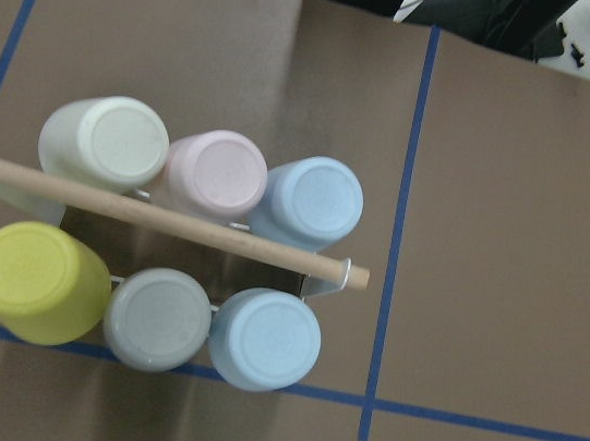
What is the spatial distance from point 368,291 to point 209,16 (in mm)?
316

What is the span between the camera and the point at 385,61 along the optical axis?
0.531 meters

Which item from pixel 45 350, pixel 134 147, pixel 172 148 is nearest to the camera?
pixel 134 147

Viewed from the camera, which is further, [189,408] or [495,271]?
[495,271]

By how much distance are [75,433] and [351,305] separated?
25.9cm

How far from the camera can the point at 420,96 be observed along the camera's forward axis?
529 mm

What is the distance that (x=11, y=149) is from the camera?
0.458 metres

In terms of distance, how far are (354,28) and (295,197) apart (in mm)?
292

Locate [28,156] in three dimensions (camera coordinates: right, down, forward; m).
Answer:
(-0.238, -0.058, 0.459)

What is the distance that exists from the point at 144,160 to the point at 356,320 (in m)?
0.253

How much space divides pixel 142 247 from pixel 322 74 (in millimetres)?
248

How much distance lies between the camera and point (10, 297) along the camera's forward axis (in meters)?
0.292

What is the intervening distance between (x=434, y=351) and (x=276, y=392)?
15.6 cm

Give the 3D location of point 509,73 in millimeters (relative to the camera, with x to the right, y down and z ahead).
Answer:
(239, -164, 551)

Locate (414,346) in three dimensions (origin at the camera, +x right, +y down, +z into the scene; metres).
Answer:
(0.115, 0.121, 0.479)

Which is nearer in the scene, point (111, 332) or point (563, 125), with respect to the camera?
point (111, 332)

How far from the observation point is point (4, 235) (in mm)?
299

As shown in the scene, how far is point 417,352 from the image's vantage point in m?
0.478

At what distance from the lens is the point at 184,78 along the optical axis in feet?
1.623

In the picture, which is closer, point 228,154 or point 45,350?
point 228,154

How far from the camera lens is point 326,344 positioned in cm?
46.5

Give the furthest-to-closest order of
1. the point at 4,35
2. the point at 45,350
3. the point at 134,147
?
the point at 4,35 > the point at 45,350 > the point at 134,147

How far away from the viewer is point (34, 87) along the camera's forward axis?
0.471 metres
